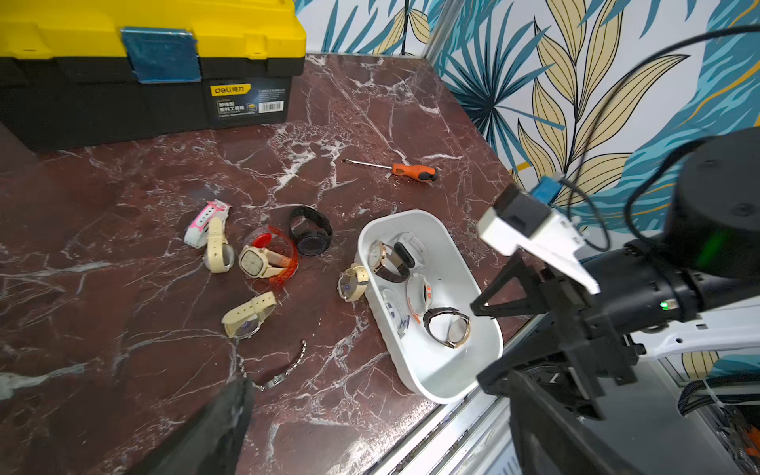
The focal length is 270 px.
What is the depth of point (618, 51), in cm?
51.5
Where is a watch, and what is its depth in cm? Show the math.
Pixel: (381, 251)
Edges: (371, 247), (403, 281)
Size in the image = √((403 − 371)² + (281 − 247)²) = 47 px
Physical size ≈ 7.1 cm
Distance = focal length × physical size ÷ size in the image = 270 × 7.1 ÷ 47 = 40.8 cm
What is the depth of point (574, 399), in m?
0.183
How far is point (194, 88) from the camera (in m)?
0.359
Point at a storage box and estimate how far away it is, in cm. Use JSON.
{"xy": [112, 71], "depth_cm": 29.1}
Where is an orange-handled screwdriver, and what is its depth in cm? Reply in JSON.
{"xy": [423, 173], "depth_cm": 54.3}
